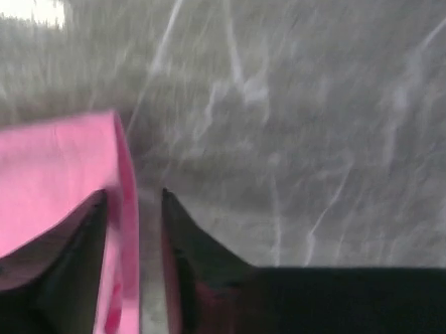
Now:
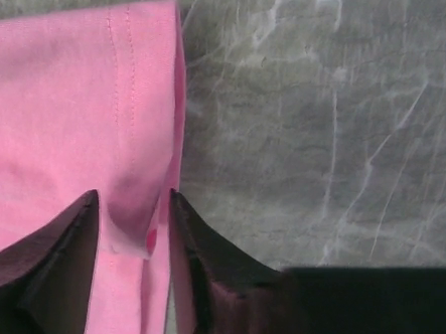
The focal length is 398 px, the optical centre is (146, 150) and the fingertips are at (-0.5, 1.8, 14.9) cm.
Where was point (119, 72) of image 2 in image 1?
[68, 174]
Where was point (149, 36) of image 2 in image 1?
[92, 142]
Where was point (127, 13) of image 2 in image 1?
[71, 123]
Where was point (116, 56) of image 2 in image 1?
[64, 160]
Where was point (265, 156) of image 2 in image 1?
[215, 233]
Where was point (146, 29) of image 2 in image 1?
[89, 136]
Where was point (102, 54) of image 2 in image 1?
[51, 159]
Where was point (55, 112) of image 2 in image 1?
[14, 208]
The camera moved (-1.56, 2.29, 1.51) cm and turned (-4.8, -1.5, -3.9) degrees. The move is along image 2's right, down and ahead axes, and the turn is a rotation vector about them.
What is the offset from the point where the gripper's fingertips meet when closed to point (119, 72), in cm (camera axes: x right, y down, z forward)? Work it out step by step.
Same point in image 1: (68, 174)
Lens distortion: small
Corrected for the turn = (68, 174) rotated by (4.8, 1.5, 3.9) degrees = (79, 136)
Parallax in y = 136 - 72 = 64 px
Pixels from centre = 136 - 150 = -14 px
Depth = (focal length * move down - pixels from centre * move ahead) / parallax = (398 * 2.29 - (-14) * 1.51) / 64 = (911.42 - (-21.14)) / 64 = 932.56 / 64 = 14.6 cm
Right of the camera = (x - centre x) * depth / focal length = (119 - 146) * 14.6 / 398 = -1.0 cm
Down from the camera = (y - centre y) * depth / focal length = (72 - 150) * 14.6 / 398 = -2.9 cm
From the fingertips = (right, down, depth) - fingertips = (-1.0, -2.9, 14.6) - (-0.5, 1.8, 14.9) = (-0.5, -4.7, -0.3) cm
Is that point where the fingertips would close? no
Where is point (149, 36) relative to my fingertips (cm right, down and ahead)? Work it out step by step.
Same point in image 1: (92, 142)
Lens distortion: small
Corrected for the turn = (92, 142) rotated by (4.8, 1.5, 3.9) degrees = (104, 105)
Parallax in y = 105 - 36 = 69 px
Pixels from centre = 105 - 150 = -45 px
Depth = (focal length * move down - pixels from centre * move ahead) / parallax = (398 * 2.29 - (-45) * 1.51) / 69 = (911.42 - (-67.95)) / 69 = 979.37 / 69 = 14.2 cm
Right of the camera = (x - centre x) * depth / focal length = (149 - 146) * 14.2 / 398 = 0.1 cm
Down from the camera = (y - centre y) * depth / focal length = (36 - 150) * 14.2 / 398 = -4.1 cm
From the fingertips = (right, down, depth) - fingertips = (0.1, -4.1, 14.2) - (-0.5, 1.8, 14.9) = (0.6, -5.9, -0.7) cm
Is that point where the fingertips would close? no
